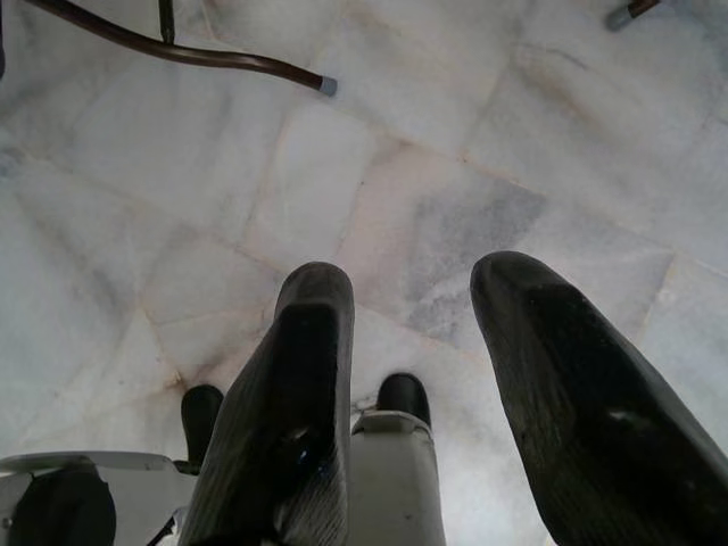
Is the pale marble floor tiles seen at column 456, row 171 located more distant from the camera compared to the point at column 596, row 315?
yes
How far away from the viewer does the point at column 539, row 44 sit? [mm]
roughly 669 mm
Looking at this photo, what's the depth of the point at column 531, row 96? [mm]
roughly 664 mm
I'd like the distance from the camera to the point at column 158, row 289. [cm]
roughly 70 cm
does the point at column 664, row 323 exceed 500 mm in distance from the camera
yes
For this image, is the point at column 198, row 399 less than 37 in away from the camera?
yes
